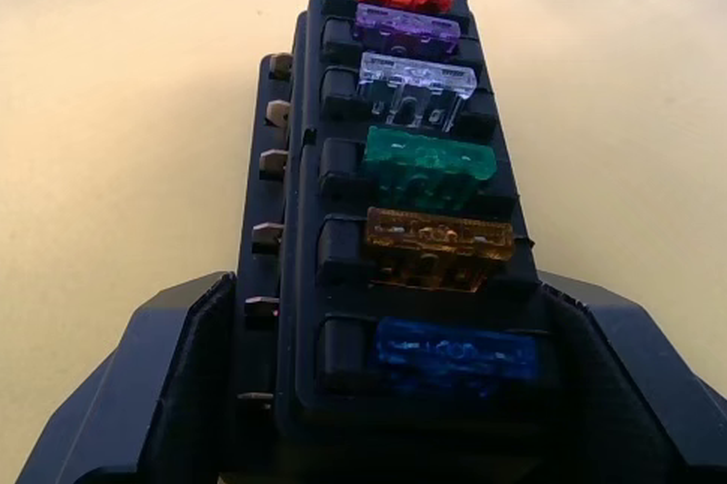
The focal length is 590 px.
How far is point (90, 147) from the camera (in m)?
0.131
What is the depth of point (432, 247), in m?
0.079
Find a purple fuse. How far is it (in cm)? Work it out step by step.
Pixel: (394, 33)
Edge pixels: (355, 25), (457, 44)
Apparent size = √((457 − 355)² + (44 − 25)²) = 104 px
True size ≈ 2.0 cm
Distance from the camera = focal length × true size / apparent size = 590 × 2.0 / 104 = 11.3 cm
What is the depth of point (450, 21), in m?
0.117
